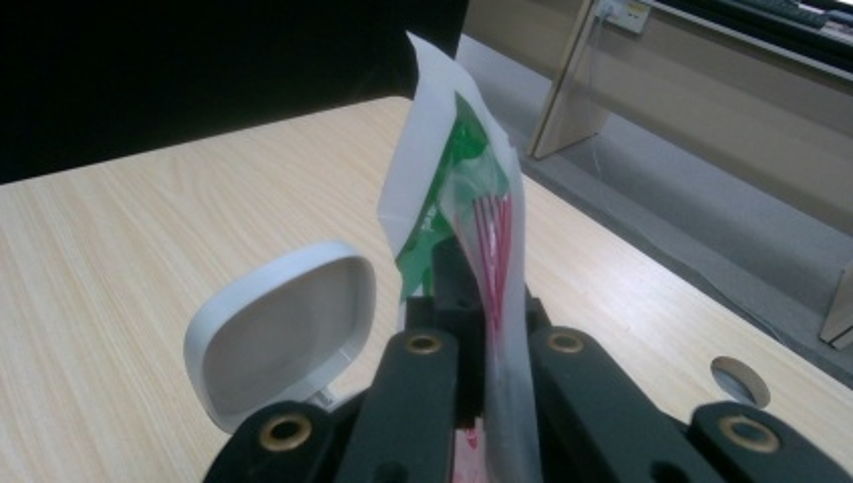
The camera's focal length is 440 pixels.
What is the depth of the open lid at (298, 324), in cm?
15.7
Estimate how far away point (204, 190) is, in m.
0.43
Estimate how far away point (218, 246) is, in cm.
37.9
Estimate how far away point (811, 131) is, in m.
1.29
